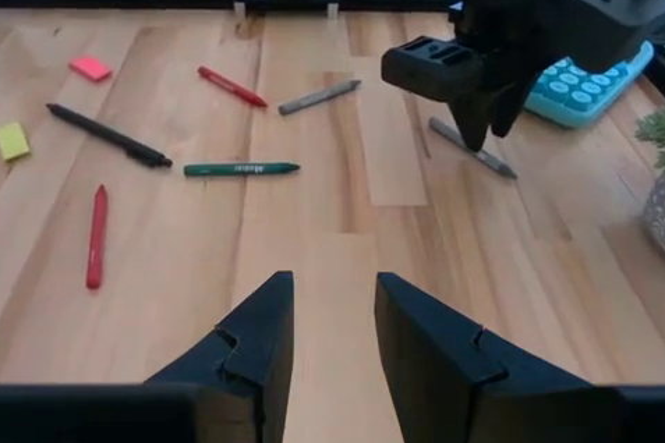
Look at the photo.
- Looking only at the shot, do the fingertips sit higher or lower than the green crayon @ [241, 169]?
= lower
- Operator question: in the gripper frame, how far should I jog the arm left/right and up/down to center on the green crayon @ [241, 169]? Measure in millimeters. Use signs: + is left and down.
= [+54, +35]
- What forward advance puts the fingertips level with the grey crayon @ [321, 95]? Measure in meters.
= 0.330
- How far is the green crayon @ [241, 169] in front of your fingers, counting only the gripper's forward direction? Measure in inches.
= 9.4
